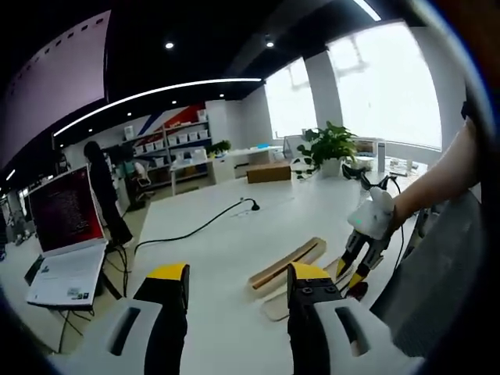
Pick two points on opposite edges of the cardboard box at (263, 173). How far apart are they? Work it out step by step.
Real size ~ 30.0 cm
Edges: (247, 175), (290, 170)
Apparent size = sqrt((290 - 247)**2 + (175 - 170)**2) = 43 px
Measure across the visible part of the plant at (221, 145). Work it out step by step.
Real size ~ 56.6 cm
Edges: (206, 151), (230, 143)
Apparent size = sqrt((230 - 206)**2 + (151 - 143)**2) = 25 px
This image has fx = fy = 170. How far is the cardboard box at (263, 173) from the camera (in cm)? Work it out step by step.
Distance = focal length * real size / apparent size = 170 * 30.0 / 43 = 118.6 cm
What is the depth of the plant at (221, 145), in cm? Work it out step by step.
Distance = focal length * real size / apparent size = 170 * 56.6 / 25 = 384.9 cm
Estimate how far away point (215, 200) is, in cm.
94.5
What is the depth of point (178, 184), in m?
4.99
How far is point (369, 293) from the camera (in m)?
0.22
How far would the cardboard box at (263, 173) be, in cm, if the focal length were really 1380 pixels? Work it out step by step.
Distance = focal length * real size / apparent size = 1380 * 30.0 / 43 = 962.8 cm
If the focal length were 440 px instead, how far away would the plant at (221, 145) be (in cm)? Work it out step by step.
Distance = focal length * real size / apparent size = 440 * 56.6 / 25 = 996.2 cm
